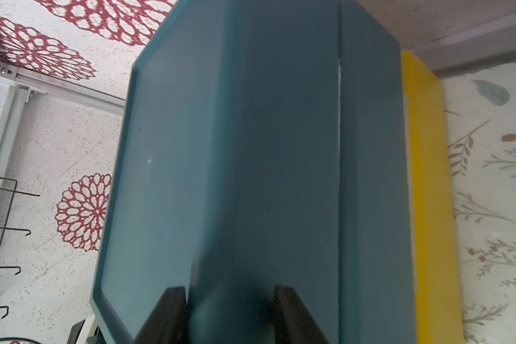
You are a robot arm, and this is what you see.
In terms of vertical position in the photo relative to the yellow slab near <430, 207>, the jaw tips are further down.
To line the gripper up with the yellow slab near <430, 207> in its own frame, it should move 0.135 metres to the right and 0.025 metres down.
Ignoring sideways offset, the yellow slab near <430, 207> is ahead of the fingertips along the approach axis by 0.086 metres.
